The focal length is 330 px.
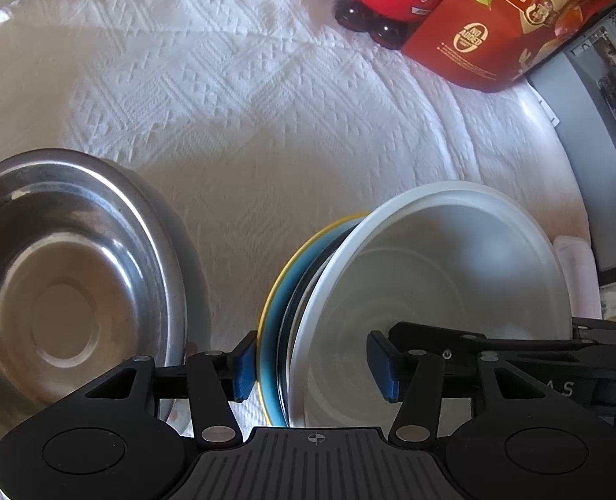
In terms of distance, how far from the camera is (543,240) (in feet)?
0.41

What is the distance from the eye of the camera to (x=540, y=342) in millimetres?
109

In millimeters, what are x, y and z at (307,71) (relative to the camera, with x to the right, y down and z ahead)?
(-1, -164, 275)

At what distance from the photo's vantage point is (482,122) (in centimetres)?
34.6

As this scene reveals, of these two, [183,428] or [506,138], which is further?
[506,138]

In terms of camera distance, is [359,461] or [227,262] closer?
[359,461]

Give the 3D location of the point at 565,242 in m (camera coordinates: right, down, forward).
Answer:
(0.296, -0.012, 0.299)

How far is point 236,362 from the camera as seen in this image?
103 mm

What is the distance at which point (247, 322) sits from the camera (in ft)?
0.67

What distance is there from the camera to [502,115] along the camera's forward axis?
0.37 metres

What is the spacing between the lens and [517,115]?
38.5 cm

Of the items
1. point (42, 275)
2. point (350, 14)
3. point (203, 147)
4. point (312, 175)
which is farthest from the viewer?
point (350, 14)

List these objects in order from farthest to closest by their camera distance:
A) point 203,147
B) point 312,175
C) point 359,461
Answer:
point 312,175 > point 203,147 > point 359,461

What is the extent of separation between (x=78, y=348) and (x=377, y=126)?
291 mm

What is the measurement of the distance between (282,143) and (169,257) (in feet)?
0.46

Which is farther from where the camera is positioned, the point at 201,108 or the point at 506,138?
the point at 506,138

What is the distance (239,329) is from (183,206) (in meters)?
0.09

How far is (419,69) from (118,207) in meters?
0.35

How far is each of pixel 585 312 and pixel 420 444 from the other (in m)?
0.41

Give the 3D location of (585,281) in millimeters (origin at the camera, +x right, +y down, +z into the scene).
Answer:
(349, 37, 309)

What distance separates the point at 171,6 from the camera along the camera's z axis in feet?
0.75

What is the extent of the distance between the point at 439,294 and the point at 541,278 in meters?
0.06

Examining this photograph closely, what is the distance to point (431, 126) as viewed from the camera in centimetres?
30.9
